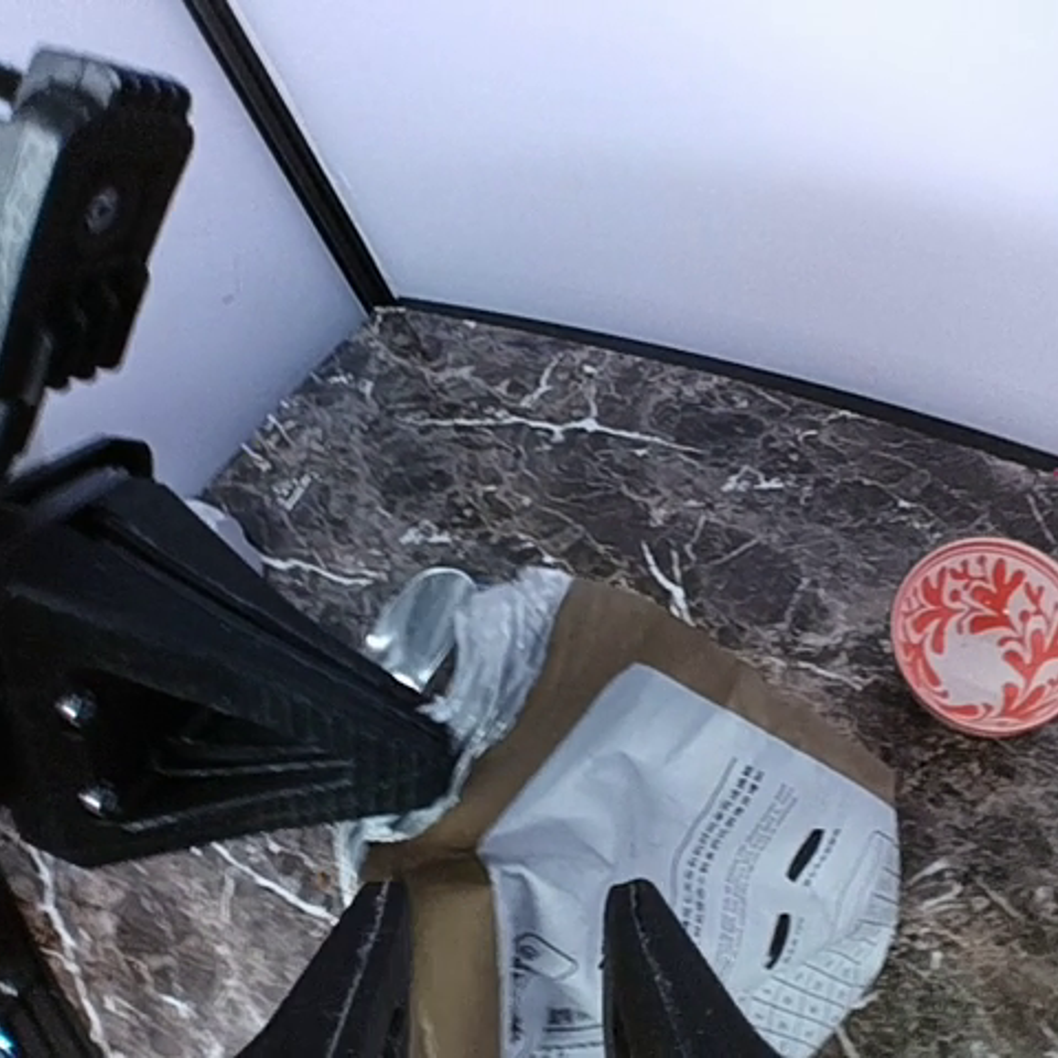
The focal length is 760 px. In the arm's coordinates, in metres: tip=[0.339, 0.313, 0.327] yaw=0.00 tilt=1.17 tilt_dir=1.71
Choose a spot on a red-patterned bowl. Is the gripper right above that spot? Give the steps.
Red-patterned bowl: at (992, 618)
Where the gripper would land: (711, 1012)
Gap right in the picture ≈ 0.194 m
Gap up in the picture ≈ 0.179 m
Picture right, in the arm's axes = (cos(yaw), sin(yaw)) = (cos(0.00), sin(0.00)) = (1.000, 0.000)
Picture up, in the arm's axes = (-sin(yaw), cos(yaw)) = (0.000, 1.000)
Move = gap right × picture right + gap up × picture up = 0.194 × (1.000, 0.000) + 0.179 × (0.000, 1.000) = (0.194, 0.179) m
Goal = tip + move = (0.339, 0.313) + (0.194, 0.179) = (0.533, 0.492) m
Distance to move = √(0.194² + 0.179²) = 0.264 m
Lined up (within 0.02 m)? 0.264 ≥ 0.02, so no
